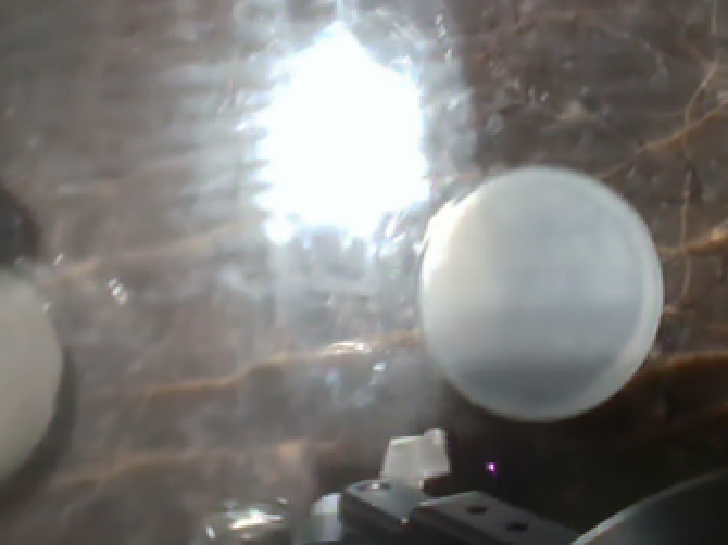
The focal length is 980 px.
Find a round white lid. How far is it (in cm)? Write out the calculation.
Pixel: (540, 263)
Edges: (541, 168), (541, 420)
Apparent span = 420 - 168 = 252 px
Real span ≈ 6.5 cm
Depth = focal length · real span / apparent span = 980 · 6.5 / 252 = 25.3 cm
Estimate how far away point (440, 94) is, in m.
0.273
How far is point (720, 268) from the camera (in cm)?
27.4
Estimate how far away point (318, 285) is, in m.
0.271
